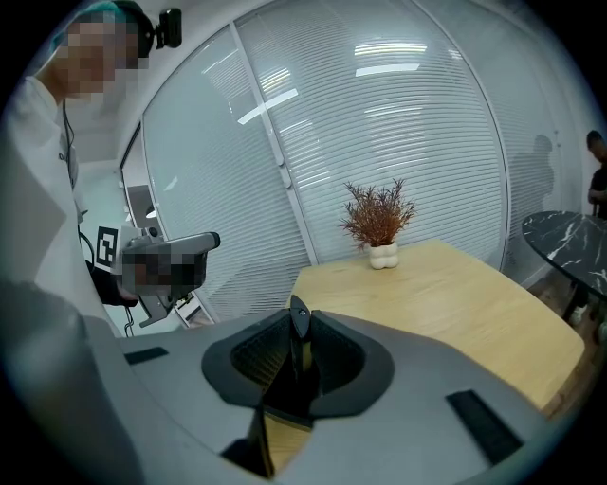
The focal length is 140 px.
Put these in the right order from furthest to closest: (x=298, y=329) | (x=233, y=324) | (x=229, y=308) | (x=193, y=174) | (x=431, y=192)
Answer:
(x=229, y=308), (x=193, y=174), (x=431, y=192), (x=298, y=329), (x=233, y=324)

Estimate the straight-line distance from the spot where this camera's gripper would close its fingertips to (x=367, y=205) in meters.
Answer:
0.407

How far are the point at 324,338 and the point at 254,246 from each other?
0.695 meters

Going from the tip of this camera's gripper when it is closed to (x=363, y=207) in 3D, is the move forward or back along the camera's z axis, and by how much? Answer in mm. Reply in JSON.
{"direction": "forward", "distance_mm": 315}

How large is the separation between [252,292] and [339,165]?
2.721 ft

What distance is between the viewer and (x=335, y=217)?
1.920 feet

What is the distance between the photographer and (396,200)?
35.5cm

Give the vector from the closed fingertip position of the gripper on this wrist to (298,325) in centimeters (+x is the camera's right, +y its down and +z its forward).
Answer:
(0.4, 1.2, -0.5)

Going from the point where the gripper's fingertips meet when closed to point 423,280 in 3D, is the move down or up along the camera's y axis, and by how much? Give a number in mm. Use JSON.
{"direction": "down", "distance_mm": 55}

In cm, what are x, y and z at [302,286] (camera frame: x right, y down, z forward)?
(-0.2, 16.3, 50.1)

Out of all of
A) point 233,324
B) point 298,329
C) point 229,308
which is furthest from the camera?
point 229,308

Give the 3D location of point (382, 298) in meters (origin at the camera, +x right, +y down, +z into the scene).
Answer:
(0.203, 0.146, 0.322)

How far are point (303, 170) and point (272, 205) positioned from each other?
206 millimetres

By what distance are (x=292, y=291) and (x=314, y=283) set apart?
8.2 centimetres

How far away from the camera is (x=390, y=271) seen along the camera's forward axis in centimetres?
41.5

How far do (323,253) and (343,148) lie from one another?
452mm

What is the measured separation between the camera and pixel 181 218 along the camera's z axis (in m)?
0.799

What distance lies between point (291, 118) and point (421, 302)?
2.516 ft

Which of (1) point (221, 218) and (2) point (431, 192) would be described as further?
(1) point (221, 218)

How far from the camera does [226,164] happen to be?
0.619m

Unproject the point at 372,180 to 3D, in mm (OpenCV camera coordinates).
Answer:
(272, -240, 502)

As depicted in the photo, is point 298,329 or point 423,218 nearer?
point 298,329

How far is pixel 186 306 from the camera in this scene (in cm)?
168.0

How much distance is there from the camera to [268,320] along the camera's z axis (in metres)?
0.087

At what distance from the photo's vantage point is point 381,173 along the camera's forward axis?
0.485 meters

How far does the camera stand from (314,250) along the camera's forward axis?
0.645 metres

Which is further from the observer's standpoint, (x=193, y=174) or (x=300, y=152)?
(x=193, y=174)
